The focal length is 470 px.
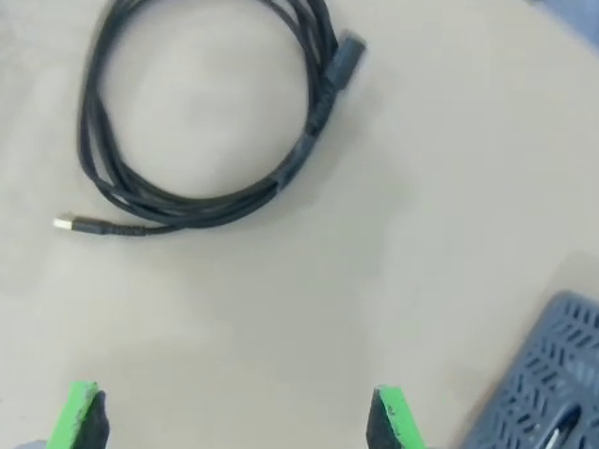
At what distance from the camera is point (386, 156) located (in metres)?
0.29

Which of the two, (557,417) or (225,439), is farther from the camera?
(225,439)

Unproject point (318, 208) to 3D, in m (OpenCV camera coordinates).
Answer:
(0.012, -0.010, 0.291)

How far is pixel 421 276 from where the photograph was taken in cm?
30.2

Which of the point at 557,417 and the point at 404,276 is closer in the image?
the point at 557,417

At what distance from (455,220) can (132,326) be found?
222 millimetres

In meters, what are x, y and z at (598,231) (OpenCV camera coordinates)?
(0.222, 0.000, 0.306)

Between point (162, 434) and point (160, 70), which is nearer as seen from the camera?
point (160, 70)

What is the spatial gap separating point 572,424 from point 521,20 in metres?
0.26

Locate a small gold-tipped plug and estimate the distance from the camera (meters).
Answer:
(64, 223), 0.271 meters

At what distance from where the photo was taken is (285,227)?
29.2cm

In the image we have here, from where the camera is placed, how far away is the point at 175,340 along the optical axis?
0.30 metres

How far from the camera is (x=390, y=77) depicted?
28.3 centimetres

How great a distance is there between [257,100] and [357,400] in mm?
209

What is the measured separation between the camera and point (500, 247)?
0.30 meters

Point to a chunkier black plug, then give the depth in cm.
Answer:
(344, 54), 25.3 cm

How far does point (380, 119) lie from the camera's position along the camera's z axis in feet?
0.94

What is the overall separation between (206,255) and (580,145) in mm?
269

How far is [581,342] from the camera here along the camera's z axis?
255 mm
